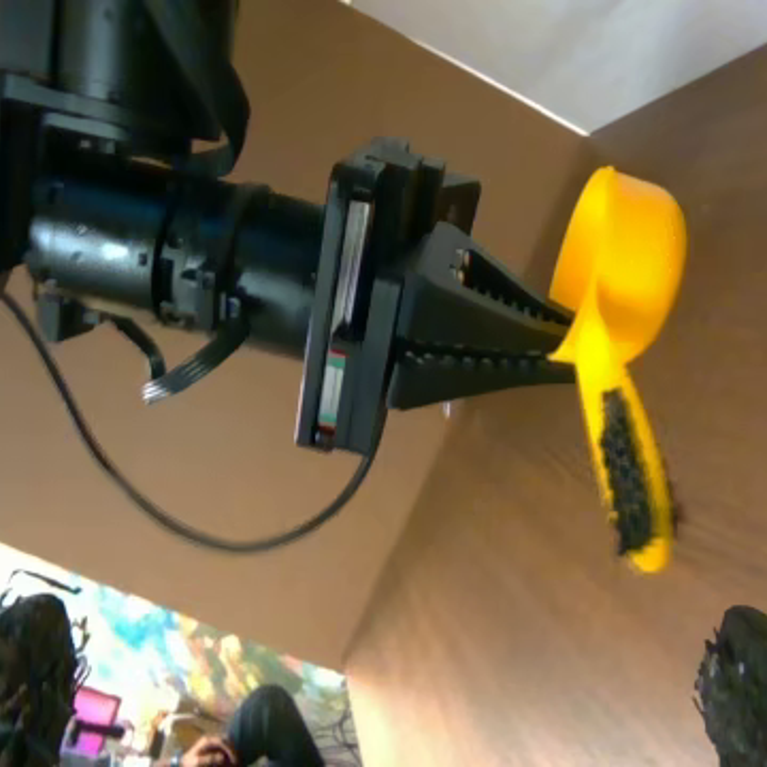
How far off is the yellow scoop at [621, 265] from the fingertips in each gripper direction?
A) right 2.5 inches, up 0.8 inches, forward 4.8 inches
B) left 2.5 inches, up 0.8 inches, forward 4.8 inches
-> A)
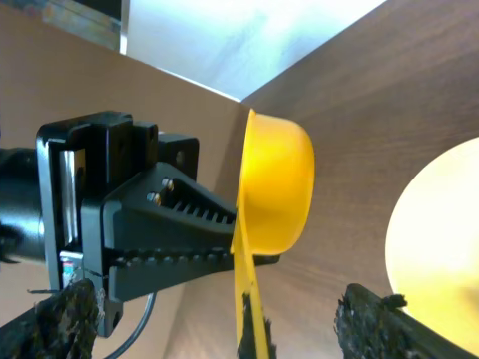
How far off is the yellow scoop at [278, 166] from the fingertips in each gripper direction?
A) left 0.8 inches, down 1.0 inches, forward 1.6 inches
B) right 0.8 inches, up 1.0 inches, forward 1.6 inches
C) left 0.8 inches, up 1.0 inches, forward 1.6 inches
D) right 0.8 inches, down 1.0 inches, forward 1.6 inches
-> B)
